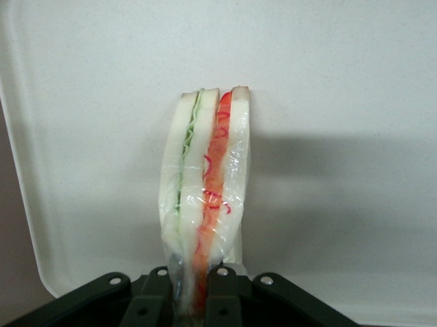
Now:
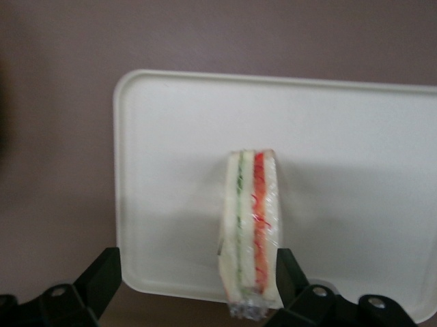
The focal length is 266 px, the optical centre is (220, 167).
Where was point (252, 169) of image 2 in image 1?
[212, 118]
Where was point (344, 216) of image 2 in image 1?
[358, 186]
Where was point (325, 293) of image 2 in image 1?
on the gripper
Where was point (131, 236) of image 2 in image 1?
[53, 230]
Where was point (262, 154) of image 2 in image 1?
[230, 94]
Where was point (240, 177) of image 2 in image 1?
[190, 129]
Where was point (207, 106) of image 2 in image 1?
[138, 23]
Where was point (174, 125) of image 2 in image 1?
[91, 58]
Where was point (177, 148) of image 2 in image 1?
[100, 95]
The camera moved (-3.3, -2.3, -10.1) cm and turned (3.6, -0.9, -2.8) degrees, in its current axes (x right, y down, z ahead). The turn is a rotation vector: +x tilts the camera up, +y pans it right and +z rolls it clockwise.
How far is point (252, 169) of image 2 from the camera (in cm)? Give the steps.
In image 1: (212, 118)
Lens distortion: small
With the camera's turn undone = (212, 118) rotated by (-3.6, 0.9, 2.8) degrees = (218, 135)
Parallax in x = 218 - 252 = -34 px
Pixels from centre = 218 - 220 = -2 px
Depth = (focal length * move right - pixels from centre * move ahead) / parallax = (266 * (-3.3) - (-2) * (-10.1)) / (-34) = (-877.8 - 20.2) / (-34) = -898 / (-34) = 26.4 cm
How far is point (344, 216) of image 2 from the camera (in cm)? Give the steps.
In image 1: (358, 186)
Lens distortion: small
With the camera's turn undone = (358, 186) rotated by (-3.6, 0.9, 2.8) degrees = (363, 210)
Parallax in x = 363 - 344 = 19 px
Pixels from centre = 363 - 220 = 143 px
Depth = (focal length * move right - pixels from centre * move ahead) / parallax = (266 * (-3.3) - 143 * (-10.1)) / 19 = (-877.8 - (-1444.3)) / 19 = 566.5 / 19 = 29.8 cm
